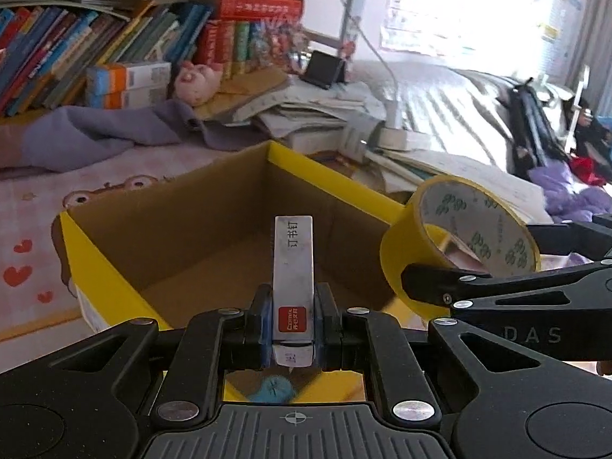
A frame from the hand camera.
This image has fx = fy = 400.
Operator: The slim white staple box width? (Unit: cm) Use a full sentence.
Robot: The slim white staple box is roughly 1.4 cm across.
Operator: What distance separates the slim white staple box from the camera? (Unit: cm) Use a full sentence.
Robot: Measured from the camera, the slim white staple box is 13.6 cm away.
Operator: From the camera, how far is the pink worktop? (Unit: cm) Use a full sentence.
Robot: From where the picture was taken, the pink worktop is about 38.5 cm away.
